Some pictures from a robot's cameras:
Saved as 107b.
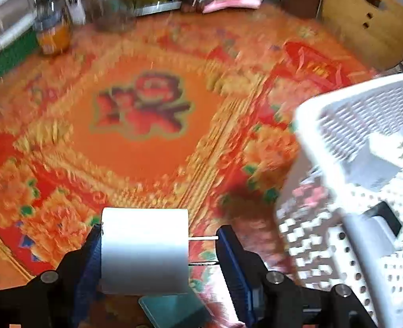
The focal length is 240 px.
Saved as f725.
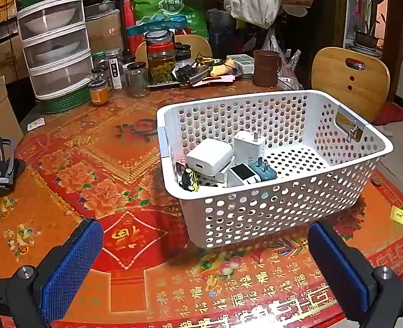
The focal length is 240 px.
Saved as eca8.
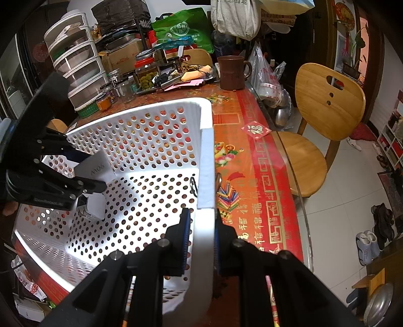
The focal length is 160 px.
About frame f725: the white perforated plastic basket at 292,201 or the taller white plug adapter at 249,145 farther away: taller white plug adapter
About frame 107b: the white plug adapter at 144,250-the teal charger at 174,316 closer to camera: white plug adapter
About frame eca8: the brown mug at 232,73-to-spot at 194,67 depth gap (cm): 18
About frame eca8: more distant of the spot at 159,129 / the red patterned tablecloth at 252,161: red patterned tablecloth at 252,161
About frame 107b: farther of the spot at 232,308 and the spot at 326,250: spot at 232,308
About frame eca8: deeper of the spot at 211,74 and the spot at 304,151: spot at 304,151
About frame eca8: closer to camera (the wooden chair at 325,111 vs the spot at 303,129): wooden chair at 325,111
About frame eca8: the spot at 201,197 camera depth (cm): 9
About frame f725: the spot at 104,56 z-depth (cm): 76
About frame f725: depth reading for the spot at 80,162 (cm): 49
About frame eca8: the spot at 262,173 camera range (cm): 24
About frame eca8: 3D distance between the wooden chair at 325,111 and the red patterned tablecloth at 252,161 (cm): 66
